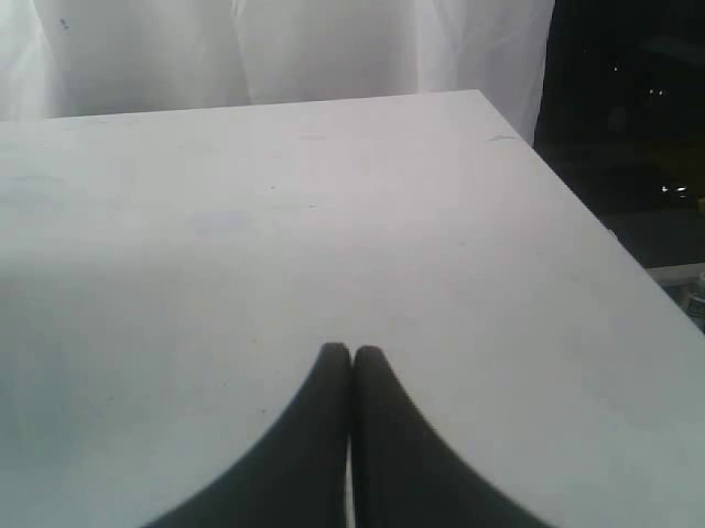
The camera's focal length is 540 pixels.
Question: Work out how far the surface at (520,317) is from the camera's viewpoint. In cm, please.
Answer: Looks like 35.4cm.

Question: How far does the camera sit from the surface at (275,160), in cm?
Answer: Somewhere near 57.3cm.

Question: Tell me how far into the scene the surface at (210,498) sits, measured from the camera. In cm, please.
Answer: 6.3cm, roughly.

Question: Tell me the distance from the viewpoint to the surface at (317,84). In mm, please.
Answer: Maybe 782mm.

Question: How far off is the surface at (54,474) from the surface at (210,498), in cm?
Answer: My estimate is 26.4cm.

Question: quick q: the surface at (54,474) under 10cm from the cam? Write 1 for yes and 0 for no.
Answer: 0

